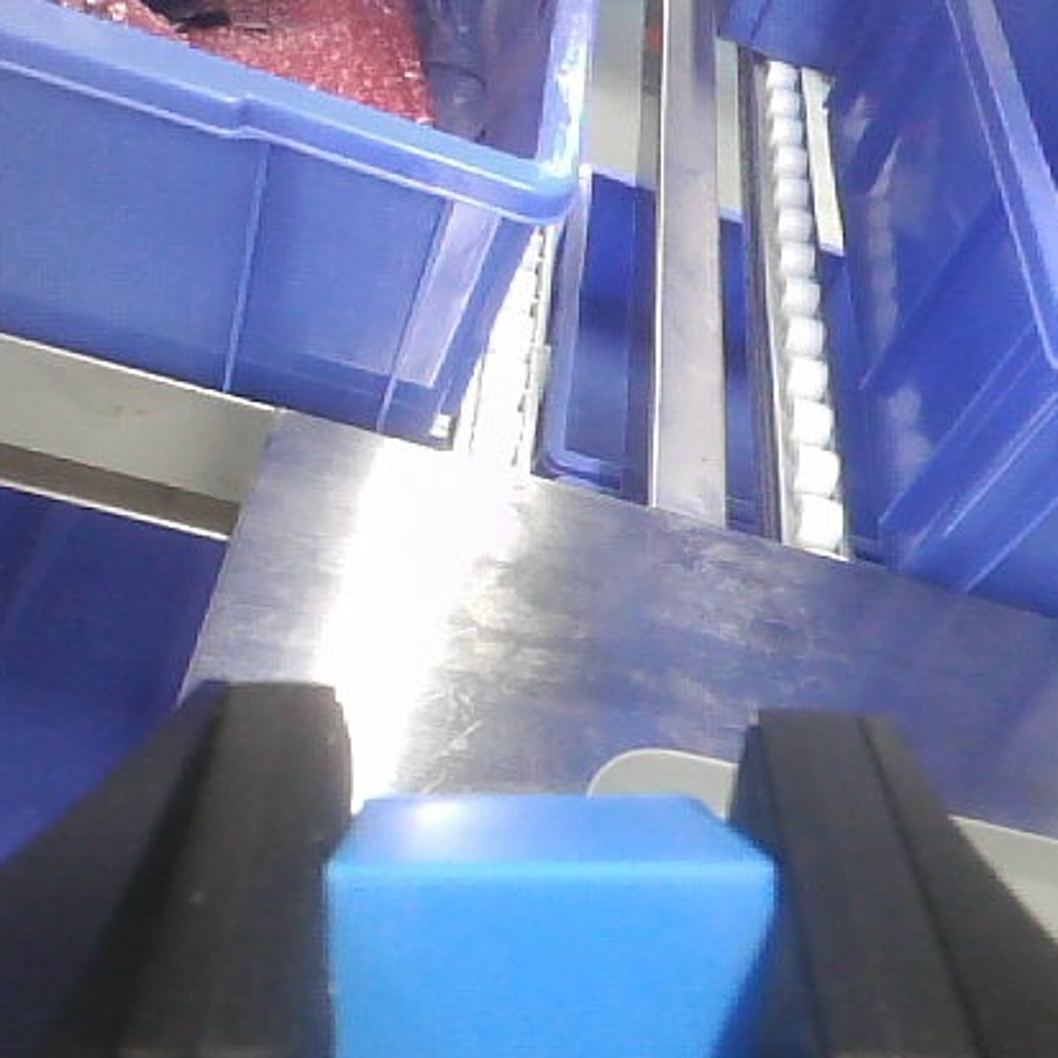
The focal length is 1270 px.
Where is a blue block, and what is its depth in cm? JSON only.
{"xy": [554, 984], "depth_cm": 9.1}
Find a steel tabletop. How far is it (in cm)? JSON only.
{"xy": [490, 600], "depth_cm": 47.5}
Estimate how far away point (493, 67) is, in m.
0.644
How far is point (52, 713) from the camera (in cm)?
94.8
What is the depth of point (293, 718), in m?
0.116
